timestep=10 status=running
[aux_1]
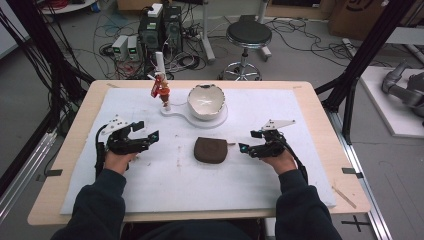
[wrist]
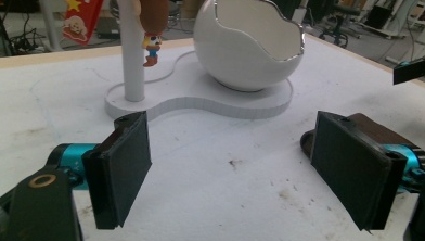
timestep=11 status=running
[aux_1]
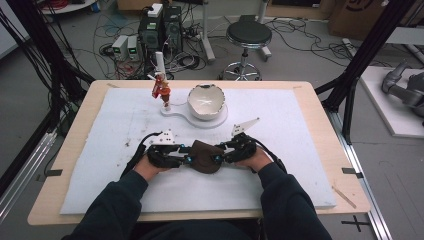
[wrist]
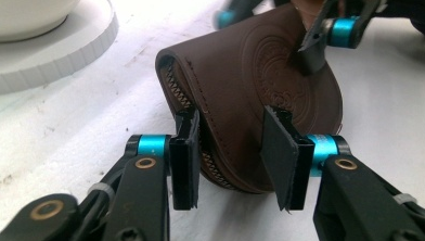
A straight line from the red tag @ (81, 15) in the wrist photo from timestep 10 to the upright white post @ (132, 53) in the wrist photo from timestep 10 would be 2.0 in long.
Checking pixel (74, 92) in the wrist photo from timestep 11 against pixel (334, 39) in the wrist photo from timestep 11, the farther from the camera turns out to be pixel (74, 92) in the wrist photo from timestep 11.
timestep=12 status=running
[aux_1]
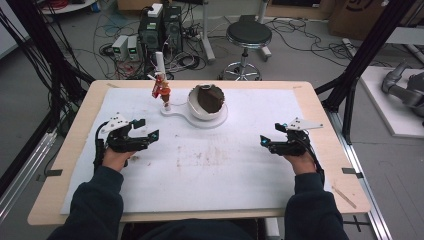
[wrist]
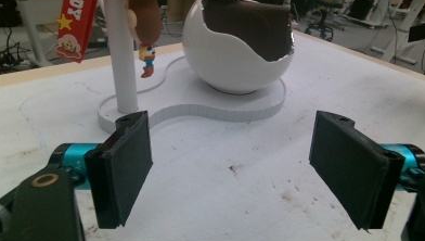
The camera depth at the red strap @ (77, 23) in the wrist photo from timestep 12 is 6.4 in.
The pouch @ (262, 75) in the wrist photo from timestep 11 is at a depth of 4.8 in.
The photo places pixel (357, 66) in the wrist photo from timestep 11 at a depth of 9.1 in.
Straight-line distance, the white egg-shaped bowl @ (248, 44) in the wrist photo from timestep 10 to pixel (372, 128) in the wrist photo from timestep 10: 6.7 in.
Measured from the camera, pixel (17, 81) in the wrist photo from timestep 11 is 6.1 in away.
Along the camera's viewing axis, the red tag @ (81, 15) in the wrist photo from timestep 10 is 6.7 in out.
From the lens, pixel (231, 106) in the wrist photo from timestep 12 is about 10.8 in away.
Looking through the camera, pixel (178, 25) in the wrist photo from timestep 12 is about 110.9 in away.
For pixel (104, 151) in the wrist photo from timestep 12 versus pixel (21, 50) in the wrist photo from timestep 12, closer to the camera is pixel (104, 151) in the wrist photo from timestep 12.
